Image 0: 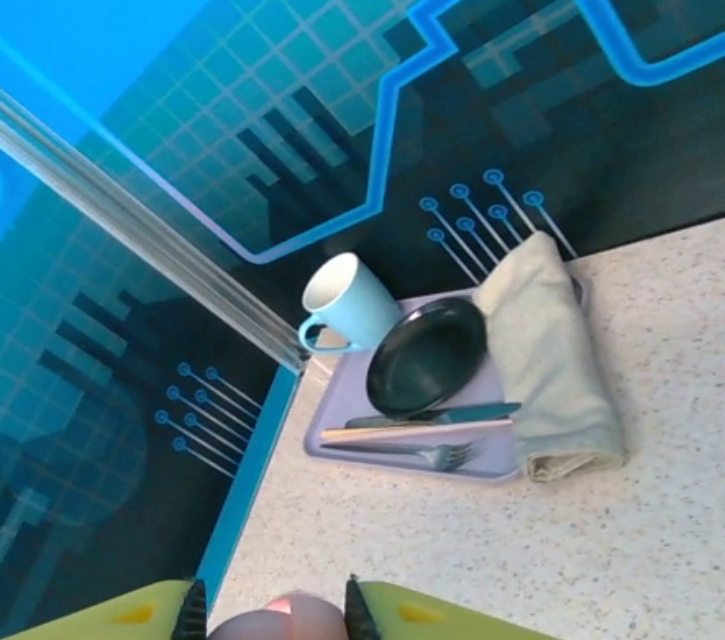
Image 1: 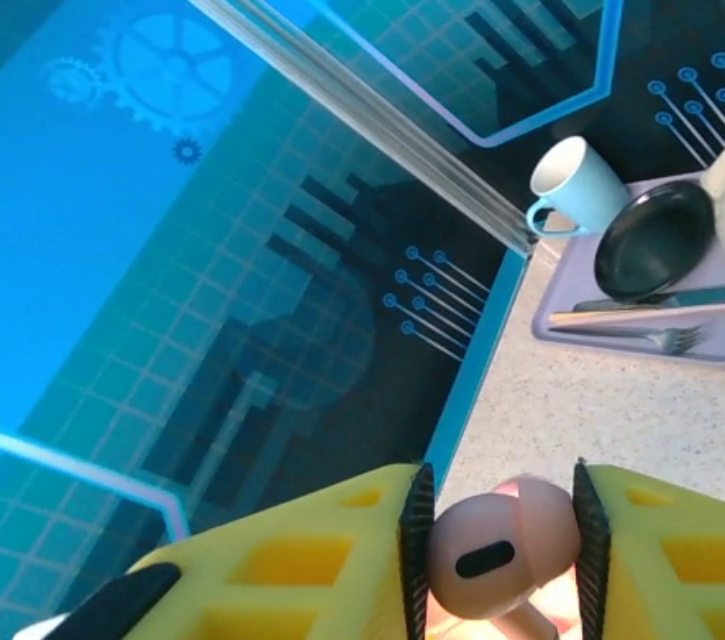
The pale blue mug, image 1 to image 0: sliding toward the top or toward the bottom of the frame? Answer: Toward the bottom.
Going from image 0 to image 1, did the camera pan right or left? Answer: Left.
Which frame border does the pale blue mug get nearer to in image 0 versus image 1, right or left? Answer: Left.
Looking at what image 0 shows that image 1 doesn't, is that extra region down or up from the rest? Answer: Up.
